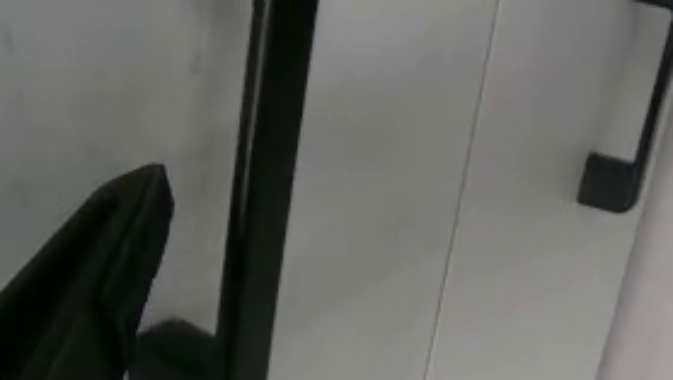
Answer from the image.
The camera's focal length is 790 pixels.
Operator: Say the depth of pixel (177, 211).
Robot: I'd estimate 13.7 cm.
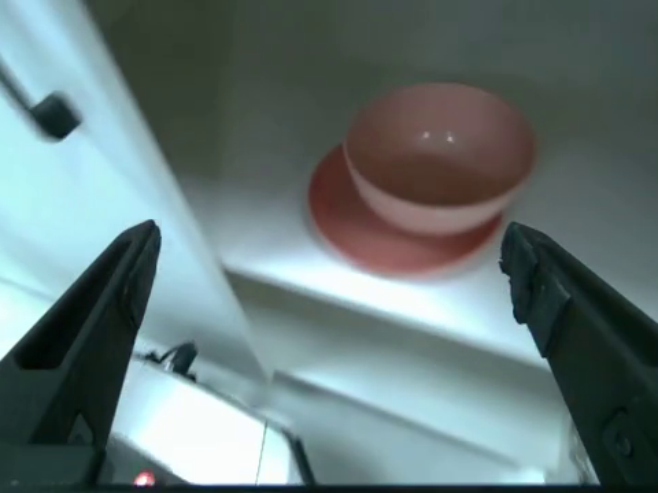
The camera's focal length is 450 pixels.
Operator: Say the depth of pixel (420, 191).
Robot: I'd estimate 39.0 cm.
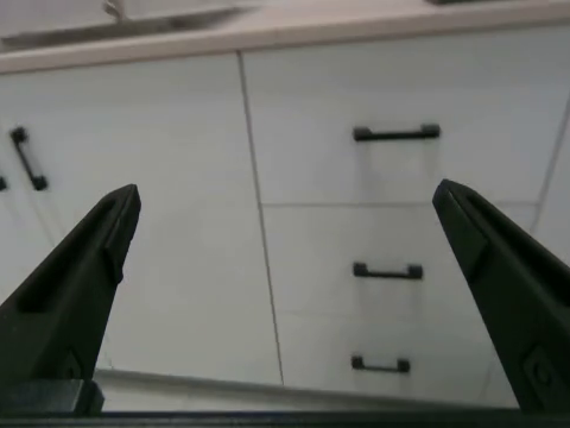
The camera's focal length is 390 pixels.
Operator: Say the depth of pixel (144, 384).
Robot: I'd estimate 91.3 cm.
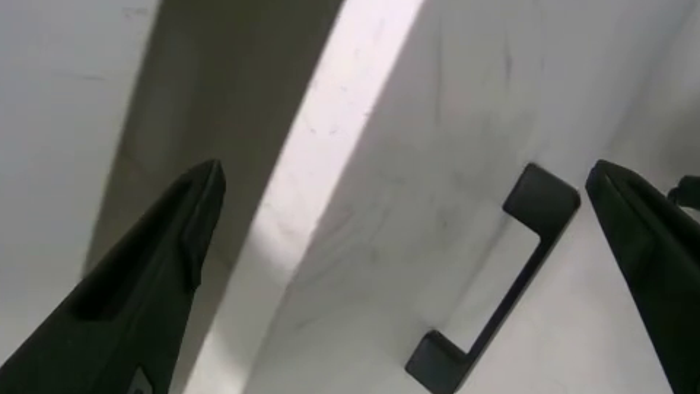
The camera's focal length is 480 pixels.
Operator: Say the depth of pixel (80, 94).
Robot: I'd estimate 13.7 cm.
